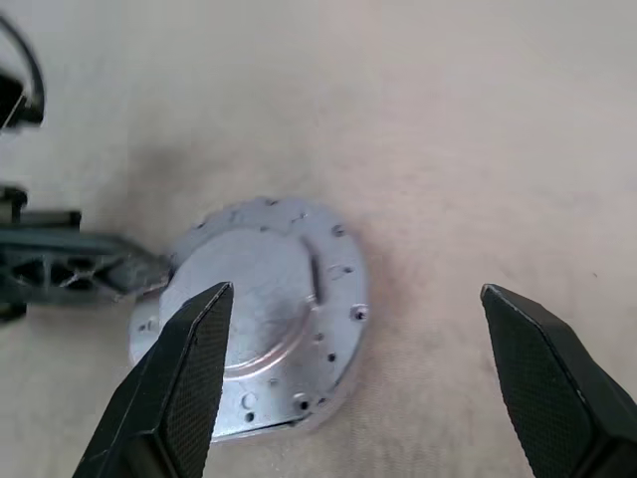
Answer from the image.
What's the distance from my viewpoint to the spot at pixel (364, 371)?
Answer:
15.7 cm.
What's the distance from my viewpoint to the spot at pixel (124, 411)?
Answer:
6.1 cm.
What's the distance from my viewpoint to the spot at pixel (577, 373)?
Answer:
6.6 cm.
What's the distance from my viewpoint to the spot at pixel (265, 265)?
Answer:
14.9 cm.
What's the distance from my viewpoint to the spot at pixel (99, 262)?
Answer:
14.0 cm.
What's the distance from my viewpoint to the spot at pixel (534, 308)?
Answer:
8.5 cm.
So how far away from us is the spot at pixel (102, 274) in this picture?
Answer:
14.5 cm.
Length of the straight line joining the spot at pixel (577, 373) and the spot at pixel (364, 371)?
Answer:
9.9 cm.
